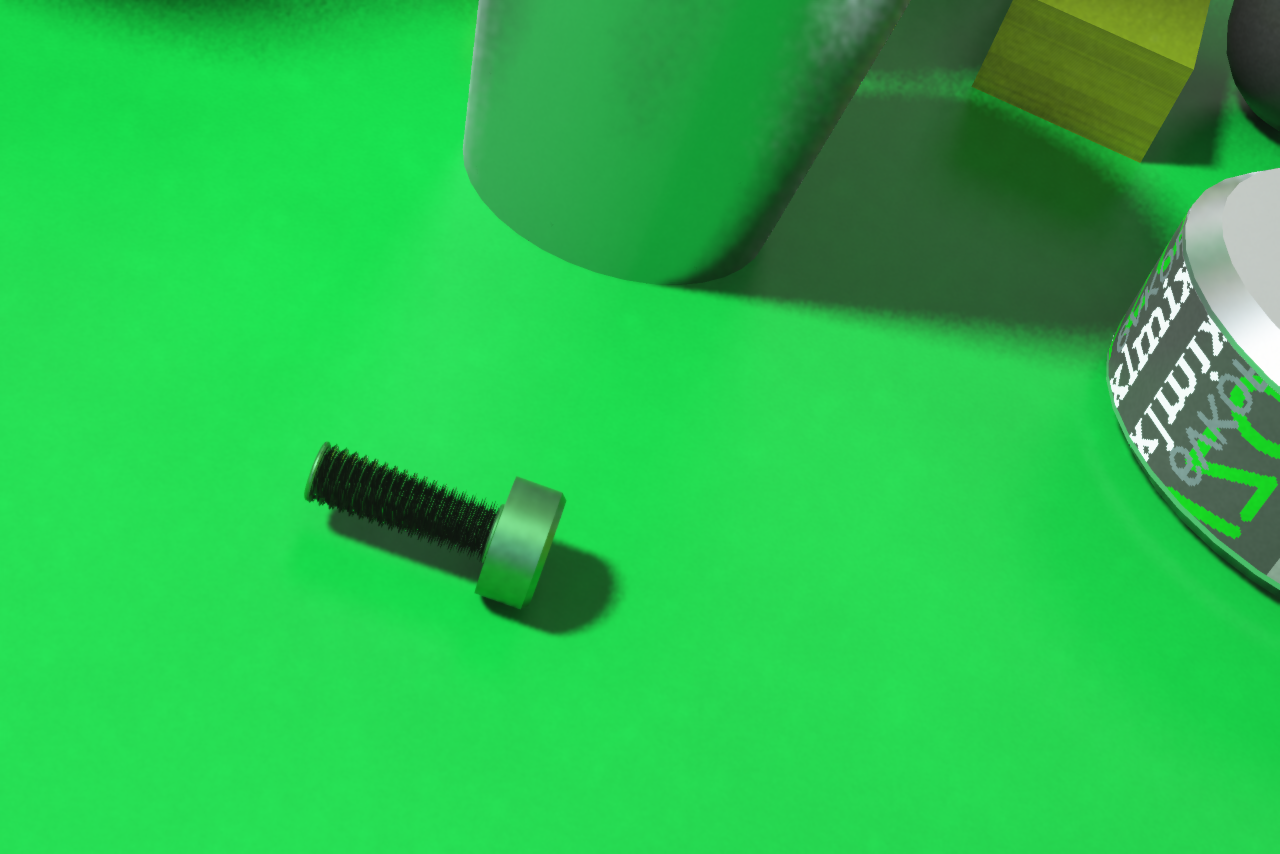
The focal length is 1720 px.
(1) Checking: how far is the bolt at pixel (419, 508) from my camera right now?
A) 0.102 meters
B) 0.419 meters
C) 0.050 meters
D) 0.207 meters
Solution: D)
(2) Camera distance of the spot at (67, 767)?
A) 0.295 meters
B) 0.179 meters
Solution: B)
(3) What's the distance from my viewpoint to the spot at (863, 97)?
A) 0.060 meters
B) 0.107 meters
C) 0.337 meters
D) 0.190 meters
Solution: C)
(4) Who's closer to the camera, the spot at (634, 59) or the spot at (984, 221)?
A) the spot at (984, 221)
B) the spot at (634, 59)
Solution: B)
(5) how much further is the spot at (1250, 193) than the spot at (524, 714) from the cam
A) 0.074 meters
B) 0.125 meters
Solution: A)
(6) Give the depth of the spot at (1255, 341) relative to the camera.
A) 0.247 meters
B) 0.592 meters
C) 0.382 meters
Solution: A)
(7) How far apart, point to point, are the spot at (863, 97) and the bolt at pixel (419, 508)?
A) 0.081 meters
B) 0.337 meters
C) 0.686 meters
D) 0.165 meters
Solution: D)
